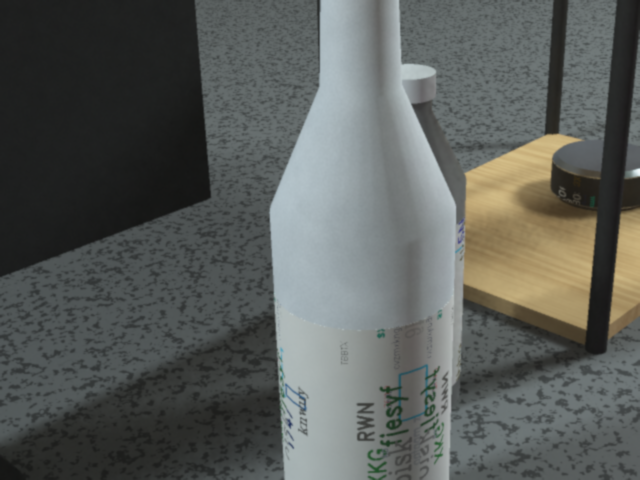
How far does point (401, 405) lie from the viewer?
414mm

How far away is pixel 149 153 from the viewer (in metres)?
0.62

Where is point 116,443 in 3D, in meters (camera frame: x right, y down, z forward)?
(-0.117, 0.117, 0.585)

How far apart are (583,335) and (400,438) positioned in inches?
11.06

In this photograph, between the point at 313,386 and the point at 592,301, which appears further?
the point at 592,301

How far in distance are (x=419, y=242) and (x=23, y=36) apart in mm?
272

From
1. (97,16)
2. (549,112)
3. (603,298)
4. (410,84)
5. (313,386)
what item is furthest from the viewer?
(549,112)

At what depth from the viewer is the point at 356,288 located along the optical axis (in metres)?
0.39

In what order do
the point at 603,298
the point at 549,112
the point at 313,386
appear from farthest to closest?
1. the point at 549,112
2. the point at 603,298
3. the point at 313,386

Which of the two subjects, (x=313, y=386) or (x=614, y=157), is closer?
(x=313, y=386)

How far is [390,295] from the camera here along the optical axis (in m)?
0.39

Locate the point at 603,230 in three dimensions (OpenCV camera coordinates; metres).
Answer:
(0.173, -0.006, 0.619)

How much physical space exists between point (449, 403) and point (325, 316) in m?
0.08

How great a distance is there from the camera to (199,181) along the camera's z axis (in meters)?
0.66

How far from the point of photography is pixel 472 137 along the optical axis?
103.7 cm

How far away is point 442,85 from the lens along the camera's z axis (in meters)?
1.21

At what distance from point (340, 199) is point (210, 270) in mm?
412

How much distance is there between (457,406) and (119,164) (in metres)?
0.25

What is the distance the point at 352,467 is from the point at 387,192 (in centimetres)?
12.2

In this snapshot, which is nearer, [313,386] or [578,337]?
[313,386]

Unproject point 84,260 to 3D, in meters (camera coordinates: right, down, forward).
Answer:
(-0.187, 0.016, 0.805)

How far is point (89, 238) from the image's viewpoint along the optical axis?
60.8cm

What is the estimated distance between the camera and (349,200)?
38.1cm
